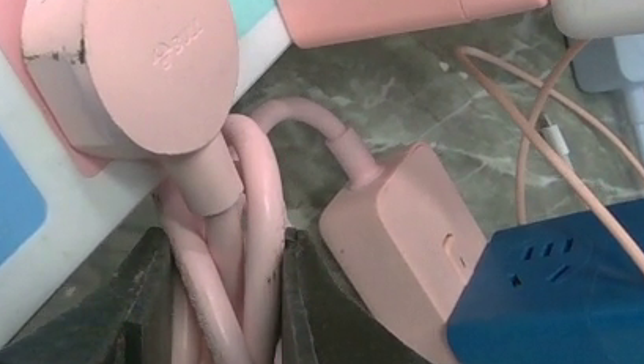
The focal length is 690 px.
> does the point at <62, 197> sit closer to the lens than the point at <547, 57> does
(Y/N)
Y
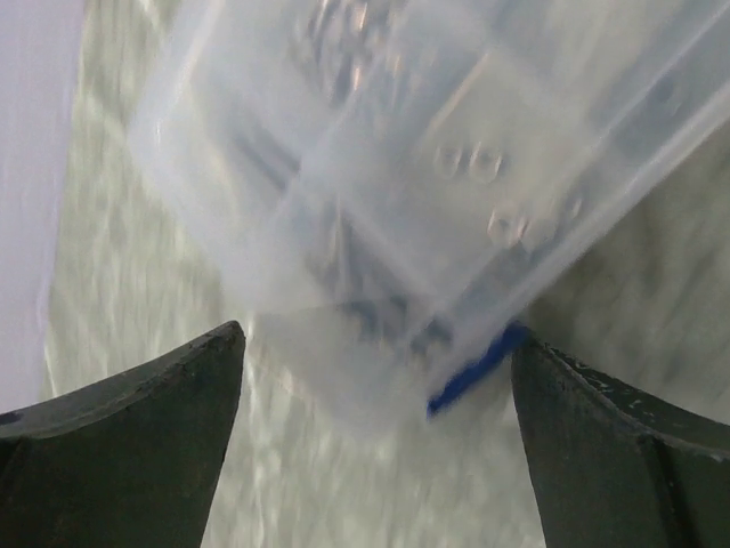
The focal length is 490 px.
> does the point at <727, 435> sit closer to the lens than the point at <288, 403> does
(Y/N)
Y
